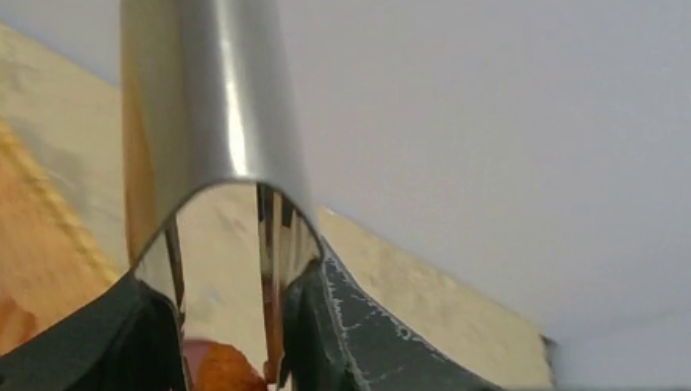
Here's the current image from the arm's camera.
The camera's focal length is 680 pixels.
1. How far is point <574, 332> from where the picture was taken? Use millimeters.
958
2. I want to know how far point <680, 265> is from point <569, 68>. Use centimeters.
38.6
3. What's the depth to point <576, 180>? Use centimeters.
66.4
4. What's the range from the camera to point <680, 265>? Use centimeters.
81.4
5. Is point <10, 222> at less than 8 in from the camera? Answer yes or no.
no
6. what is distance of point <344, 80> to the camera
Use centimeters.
53.2
